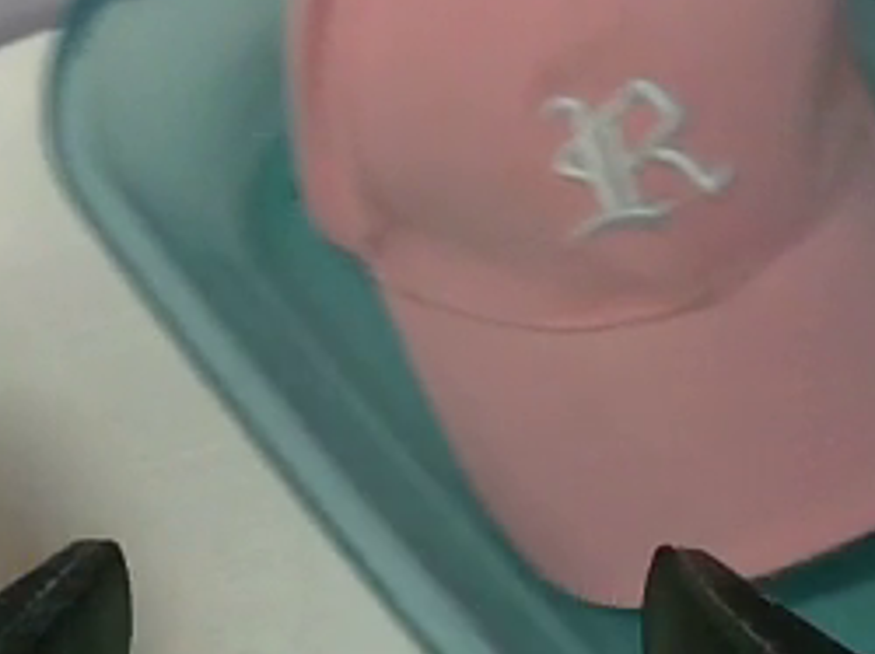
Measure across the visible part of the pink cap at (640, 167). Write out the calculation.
True size: about 15.7 cm
Opposite edges: (372, 273), (864, 80)
Size in the image = sqrt((864 - 372)^2 + (273 - 80)^2) = 529 px
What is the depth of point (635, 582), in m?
0.376
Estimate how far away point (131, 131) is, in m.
0.432
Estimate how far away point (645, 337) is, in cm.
38.2
